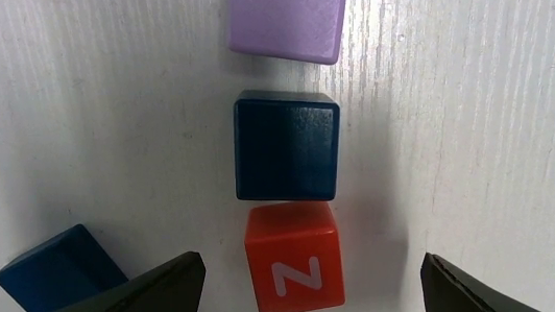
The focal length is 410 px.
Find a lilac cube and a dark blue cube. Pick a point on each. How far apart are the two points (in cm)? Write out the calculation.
Lilac cube: pixel (285, 8), depth ≈ 10.3 cm
Dark blue cube: pixel (286, 145), depth ≈ 11.7 cm
Difference across the image ≈ 3.3 cm
Depth difference = 11.7 - 10.3 = 1.4 cm
Total distance = √(difference across the image² + depth difference²) = √(3.3² + 1.4²) = 3.6 cm
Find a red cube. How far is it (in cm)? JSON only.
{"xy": [294, 259], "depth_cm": 13.0}
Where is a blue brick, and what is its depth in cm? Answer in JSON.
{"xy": [59, 269], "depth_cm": 13.8}
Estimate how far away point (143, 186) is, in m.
0.14
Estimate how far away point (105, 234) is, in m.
0.15
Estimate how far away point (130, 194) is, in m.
0.14
